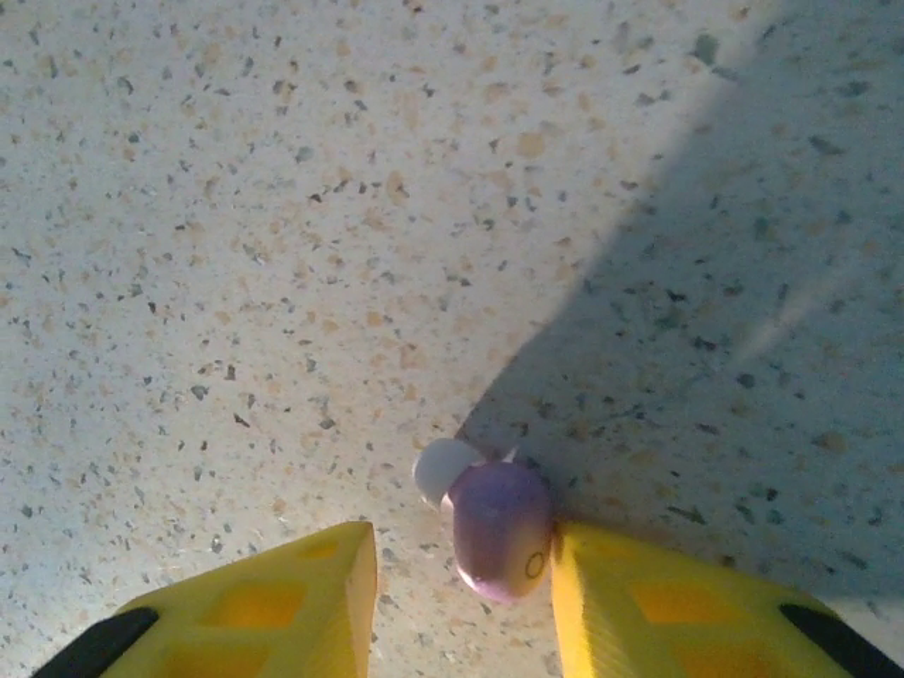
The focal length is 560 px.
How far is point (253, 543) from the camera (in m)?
0.12
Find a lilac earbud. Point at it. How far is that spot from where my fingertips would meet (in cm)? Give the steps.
Where the fingertips would meet: pixel (462, 550), depth ~ 9.3 cm
Lilac earbud: pixel (500, 502), depth ~ 8.2 cm
Forward = object depth - fingertip depth = 8.2 - 9.3 = -1.1 cm
Right of the fingertips ~ 0.6 cm
Down from the fingertips ~ -1.1 cm
Distance = sqrt(forward**2 + right**2 + down**2) = sqrt((-1.1)**2 + 0.6**2 + (-1.1)**2) = 1.7 cm
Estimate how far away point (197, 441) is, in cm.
11.9
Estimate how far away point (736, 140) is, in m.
0.08
